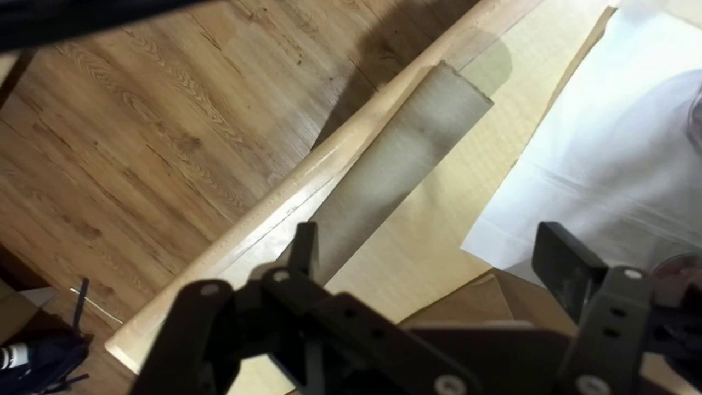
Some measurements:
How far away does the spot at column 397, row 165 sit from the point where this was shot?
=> ~0.268 metres.
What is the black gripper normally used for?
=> It is used for grasping and holding objects.
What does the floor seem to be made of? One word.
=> Wood
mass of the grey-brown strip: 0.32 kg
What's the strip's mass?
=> 0.32 kg
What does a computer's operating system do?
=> It manages the computer's hardware and lets other programs run.
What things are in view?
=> Black gripper, table, grey-brown strip, white sheet, brown cardboard, wood-look floor
